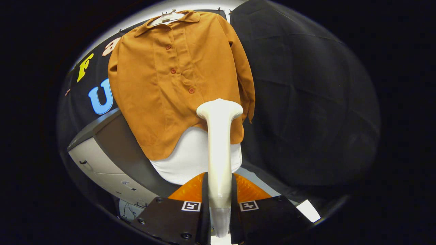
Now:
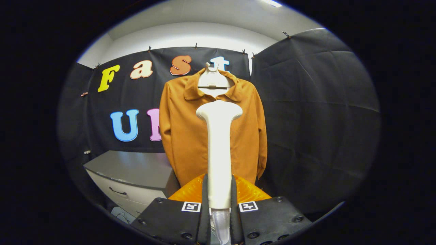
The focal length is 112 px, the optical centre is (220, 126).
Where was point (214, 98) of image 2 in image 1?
[166, 25]
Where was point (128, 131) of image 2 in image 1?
[105, 102]
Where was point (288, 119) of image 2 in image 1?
[277, 54]
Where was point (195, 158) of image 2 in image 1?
[143, 90]
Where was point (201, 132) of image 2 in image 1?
[149, 56]
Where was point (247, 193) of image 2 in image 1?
on the gripper
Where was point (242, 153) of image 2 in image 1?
[209, 74]
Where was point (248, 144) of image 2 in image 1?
[215, 60]
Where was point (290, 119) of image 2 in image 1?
[279, 54]
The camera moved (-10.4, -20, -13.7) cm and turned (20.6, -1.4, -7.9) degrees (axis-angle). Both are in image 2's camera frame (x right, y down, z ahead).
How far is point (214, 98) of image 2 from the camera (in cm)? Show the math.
Same point in image 1: (166, 25)
Lens distortion: too large to triangulate
Estimated depth: about 41.5 cm
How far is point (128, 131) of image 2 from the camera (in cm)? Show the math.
Same point in image 1: (105, 102)
Lens distortion: too large to triangulate
Estimated depth: about 75.9 cm
